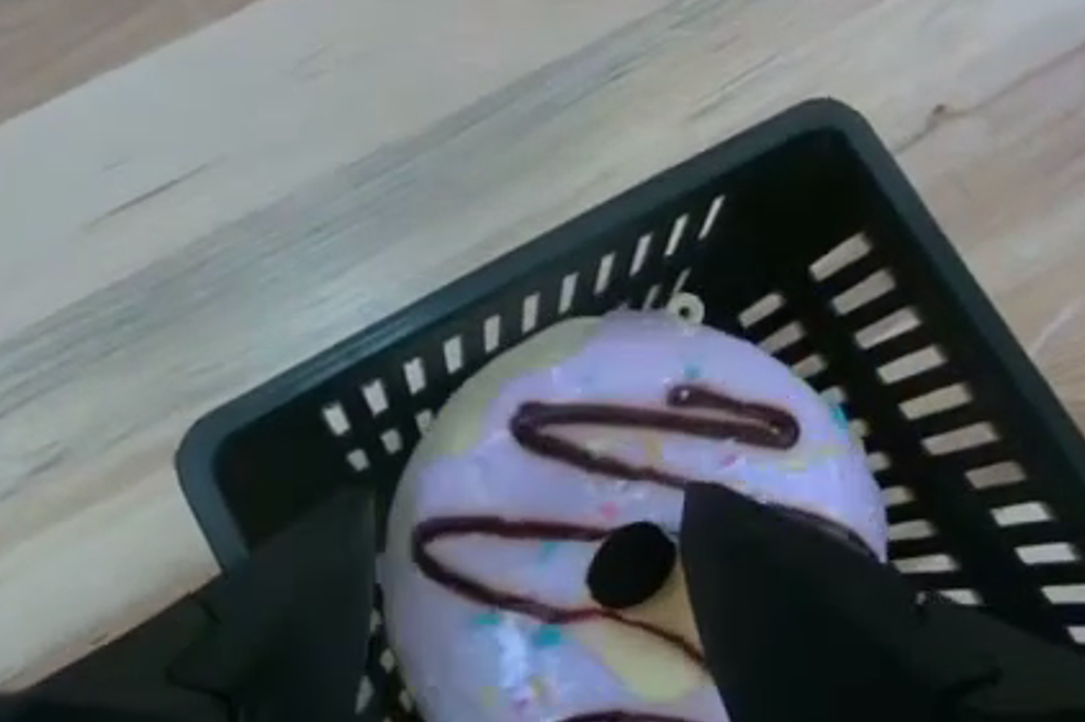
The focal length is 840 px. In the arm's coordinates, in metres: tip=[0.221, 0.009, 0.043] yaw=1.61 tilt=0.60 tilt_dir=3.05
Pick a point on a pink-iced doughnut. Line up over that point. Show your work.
Pink-iced doughnut: pixel (626, 558)
Going straight down, the gripper lands at: (527, 525)
Gap right in the picture ~ 0.015 m
Gap up in the picture ~ -0.005 m
Picture right, in the arm's axes = (cos(yaw), sin(yaw)) = (cos(1.61), sin(1.61)) = (-0.039, 0.999)
Picture up, in the arm's axes = (-sin(yaw), cos(yaw)) = (-0.999, -0.039)
Move = gap right * picture right + gap up * picture up = 0.015 * (-0.039, 0.999) + (-0.005) * (-0.999, -0.039) = (0.004, 0.015) m
Goal = tip + move = (0.221, 0.009) + (0.004, 0.015) = (0.225, 0.024) m
Distance to move = sqrt(0.004**2 + 0.015**2) = 0.016 m
Lined up before the move (within 0.02 m)? 0.016 < 0.02, so yes
